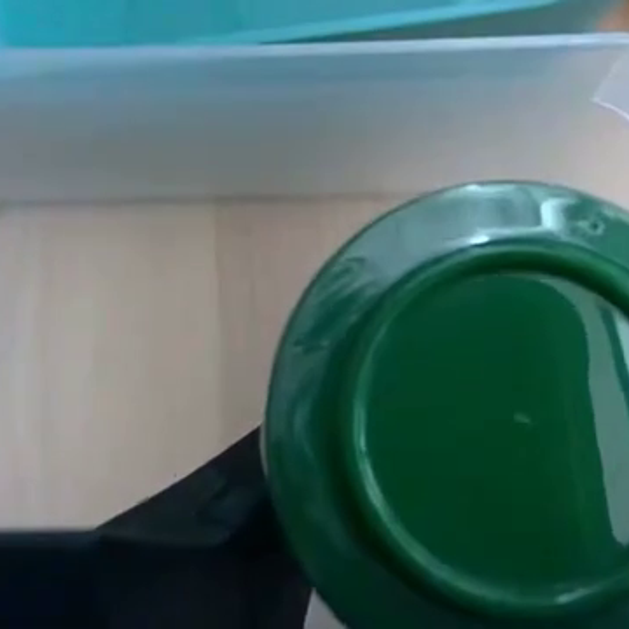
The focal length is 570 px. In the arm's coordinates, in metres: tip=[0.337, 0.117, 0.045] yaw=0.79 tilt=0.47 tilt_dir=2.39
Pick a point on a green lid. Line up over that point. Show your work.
Green lid: at (514, 393)
Going straight down, the gripper lands at: (454, 410)
Error right in the image ≈ 0.002 m
Error up in the image ≈ 0.005 m
Image right, in the arm's axes = (cos(yaw), sin(yaw)) = (cos(0.79), sin(0.79)) = (0.704, 0.710)
Image up, in the arm's axes = (-sin(yaw), cos(yaw)) = (-0.710, 0.704)
Move = error right * image right + error up * image up = 0.002 * (0.704, 0.710) + 0.005 * (-0.710, 0.704) = (-0.002, 0.005) m
Target = tip + move = (0.337, 0.117) + (-0.002, 0.005) = (0.335, 0.122) m
Length of the move = sqrt((-0.002)^2 + 0.005^2) = 0.005 m
Lined up already (within 0.02 m)? 0.005 < 0.02, so yes
